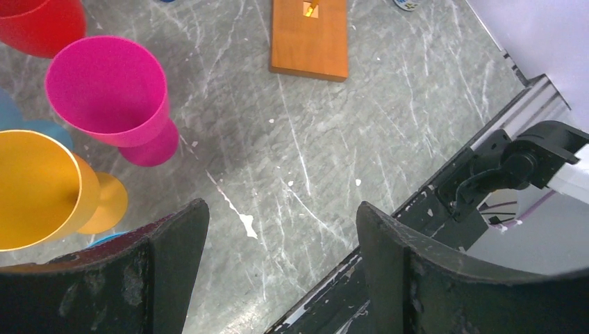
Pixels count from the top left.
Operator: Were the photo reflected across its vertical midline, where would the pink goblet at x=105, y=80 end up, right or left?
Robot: right
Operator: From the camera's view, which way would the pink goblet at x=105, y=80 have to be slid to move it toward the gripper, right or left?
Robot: right
